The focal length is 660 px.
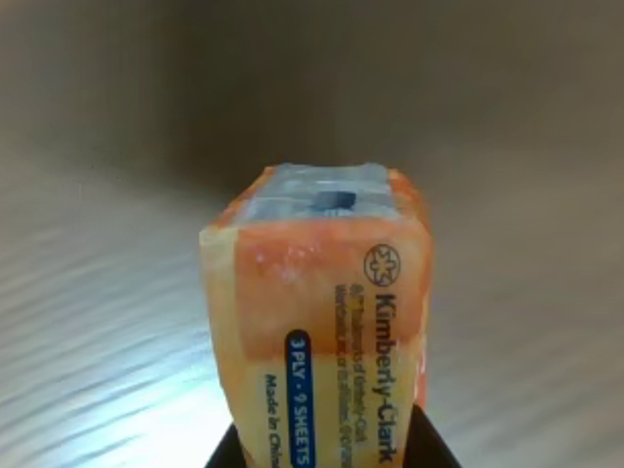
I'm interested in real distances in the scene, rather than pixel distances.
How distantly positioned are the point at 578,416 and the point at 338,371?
5.28 inches

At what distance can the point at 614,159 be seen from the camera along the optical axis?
169 millimetres

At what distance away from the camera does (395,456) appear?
72mm

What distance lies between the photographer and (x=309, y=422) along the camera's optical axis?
7.0 cm

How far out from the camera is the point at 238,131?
6.32 inches

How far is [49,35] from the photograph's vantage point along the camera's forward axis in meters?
0.154

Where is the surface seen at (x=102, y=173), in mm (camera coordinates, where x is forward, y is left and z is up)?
(159, 50, 15)

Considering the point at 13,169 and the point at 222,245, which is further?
the point at 13,169

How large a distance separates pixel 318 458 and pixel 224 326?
0.69 inches

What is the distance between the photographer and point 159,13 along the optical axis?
0.510 ft

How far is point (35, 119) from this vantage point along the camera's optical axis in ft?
0.513

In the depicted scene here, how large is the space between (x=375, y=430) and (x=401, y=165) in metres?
0.103

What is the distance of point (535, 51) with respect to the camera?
0.538 ft

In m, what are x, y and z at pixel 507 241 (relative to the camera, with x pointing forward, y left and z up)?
(0.170, -0.050, -0.002)

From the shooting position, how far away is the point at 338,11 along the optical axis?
6.25 inches

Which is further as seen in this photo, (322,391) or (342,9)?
(342,9)

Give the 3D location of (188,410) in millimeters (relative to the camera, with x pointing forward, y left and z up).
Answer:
(169, 31, -45)

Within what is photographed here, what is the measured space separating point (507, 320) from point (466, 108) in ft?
0.184

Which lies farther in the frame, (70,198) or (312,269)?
(70,198)
